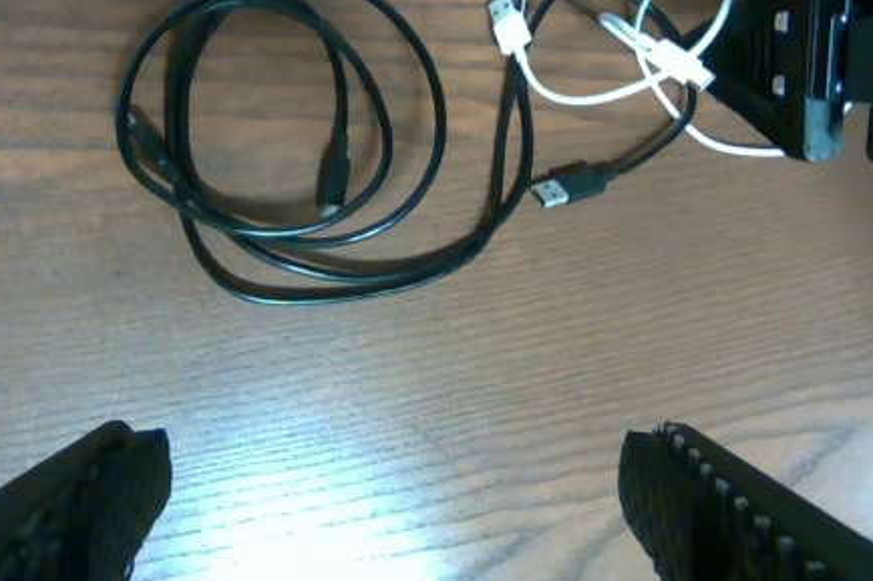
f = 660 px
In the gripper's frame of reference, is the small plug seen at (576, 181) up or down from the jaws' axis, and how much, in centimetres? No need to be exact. 4 cm down
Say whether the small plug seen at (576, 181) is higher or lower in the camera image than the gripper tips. higher
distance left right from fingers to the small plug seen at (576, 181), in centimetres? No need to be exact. 8 cm right
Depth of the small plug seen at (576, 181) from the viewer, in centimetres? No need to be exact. 30 cm
